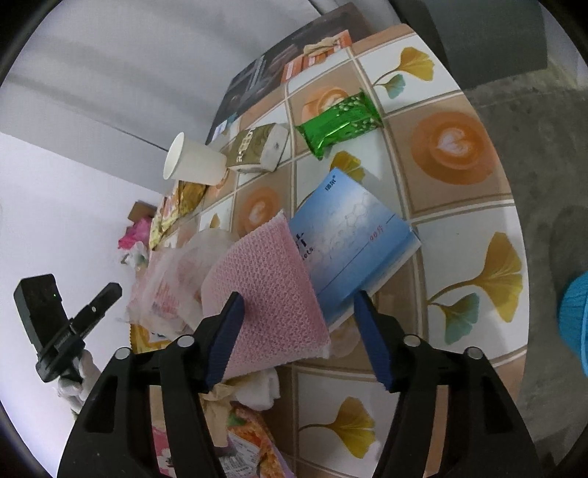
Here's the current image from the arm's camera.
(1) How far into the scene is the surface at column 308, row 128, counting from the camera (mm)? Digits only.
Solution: 174
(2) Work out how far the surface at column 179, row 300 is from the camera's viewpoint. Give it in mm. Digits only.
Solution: 188
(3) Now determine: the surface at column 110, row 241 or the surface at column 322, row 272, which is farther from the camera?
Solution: surface at column 110, row 241
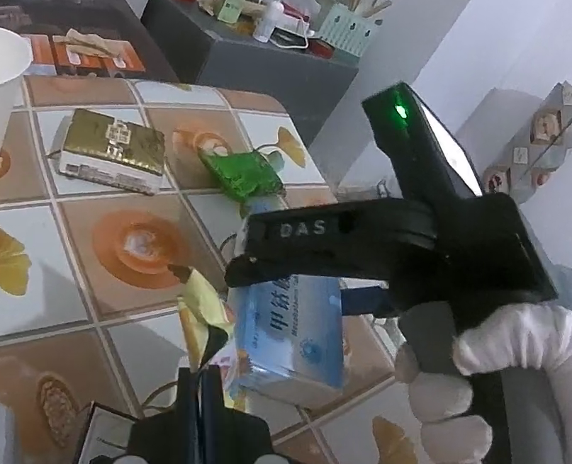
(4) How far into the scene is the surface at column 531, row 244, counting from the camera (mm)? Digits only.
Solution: 157
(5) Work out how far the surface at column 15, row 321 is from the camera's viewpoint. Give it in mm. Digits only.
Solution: 192
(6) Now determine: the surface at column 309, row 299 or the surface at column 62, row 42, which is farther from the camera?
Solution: surface at column 62, row 42
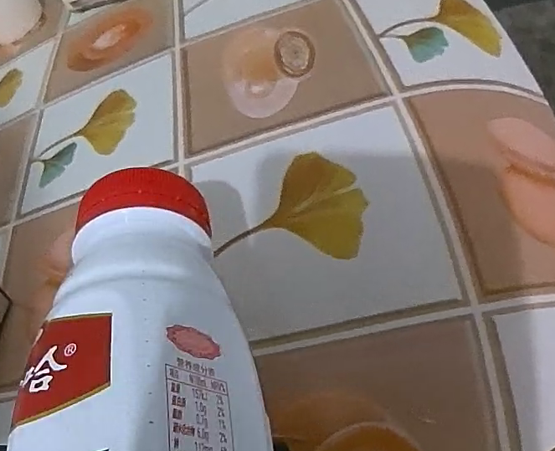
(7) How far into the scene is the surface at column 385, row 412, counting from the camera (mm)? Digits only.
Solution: 143
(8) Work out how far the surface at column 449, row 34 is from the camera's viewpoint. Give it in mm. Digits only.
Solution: 231
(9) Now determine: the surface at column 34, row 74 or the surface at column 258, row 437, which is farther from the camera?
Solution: surface at column 34, row 74
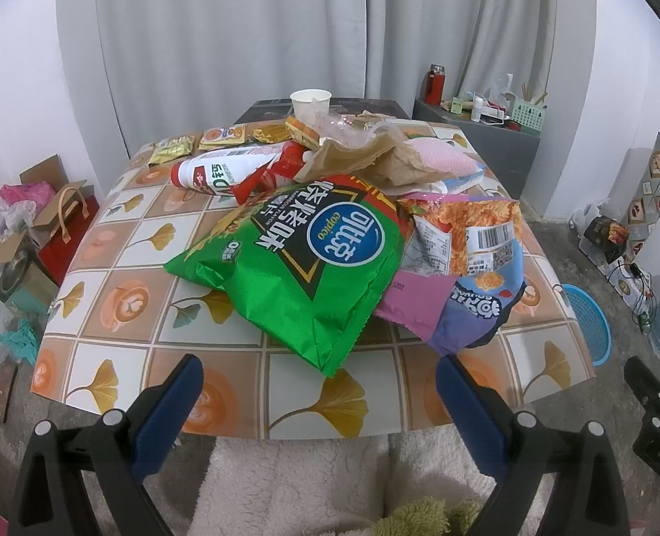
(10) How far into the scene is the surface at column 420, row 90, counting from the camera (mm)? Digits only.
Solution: 1088
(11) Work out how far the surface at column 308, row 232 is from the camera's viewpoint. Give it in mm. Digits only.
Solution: 214
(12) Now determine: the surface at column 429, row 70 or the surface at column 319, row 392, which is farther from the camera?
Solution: surface at column 429, row 70
